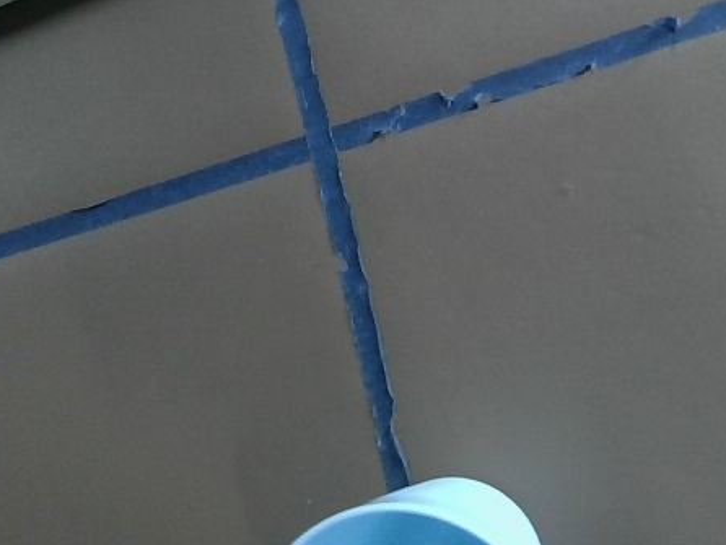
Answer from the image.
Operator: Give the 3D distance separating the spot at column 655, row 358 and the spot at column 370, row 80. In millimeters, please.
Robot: About 139 mm
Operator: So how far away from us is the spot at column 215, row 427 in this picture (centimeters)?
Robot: About 28.2 cm
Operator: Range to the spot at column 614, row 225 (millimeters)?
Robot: About 245 mm
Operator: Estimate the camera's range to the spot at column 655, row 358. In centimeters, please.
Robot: About 23.9 cm
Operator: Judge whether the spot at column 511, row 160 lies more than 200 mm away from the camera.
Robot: Yep
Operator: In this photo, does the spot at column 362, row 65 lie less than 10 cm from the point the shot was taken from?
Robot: Nope
